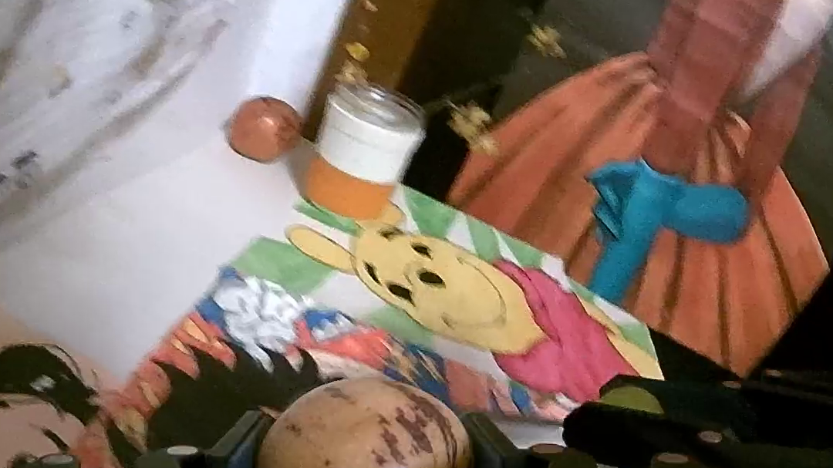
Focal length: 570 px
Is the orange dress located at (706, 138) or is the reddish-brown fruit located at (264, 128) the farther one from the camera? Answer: The orange dress.
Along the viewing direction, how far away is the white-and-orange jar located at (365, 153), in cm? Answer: 46.5 cm.
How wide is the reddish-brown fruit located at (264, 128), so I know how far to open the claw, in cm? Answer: 6.7 cm.
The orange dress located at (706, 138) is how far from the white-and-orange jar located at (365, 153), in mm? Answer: 520 mm.
